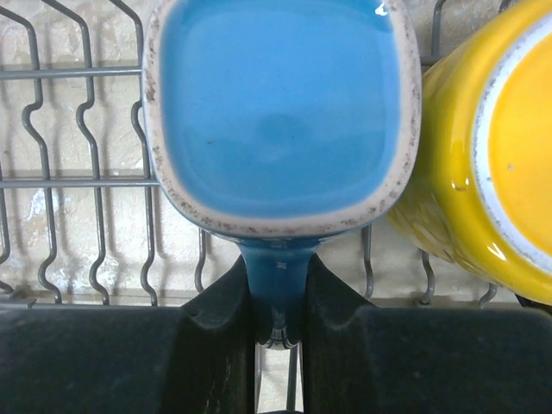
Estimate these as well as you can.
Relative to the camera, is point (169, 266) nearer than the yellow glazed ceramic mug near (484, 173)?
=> No.
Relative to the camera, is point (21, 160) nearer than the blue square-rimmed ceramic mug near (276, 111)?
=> No.
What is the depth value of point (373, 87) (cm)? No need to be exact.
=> It's about 8 cm away.
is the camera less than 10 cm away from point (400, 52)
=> Yes.
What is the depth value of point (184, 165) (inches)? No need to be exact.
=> Point (184, 165) sits about 3 in away.
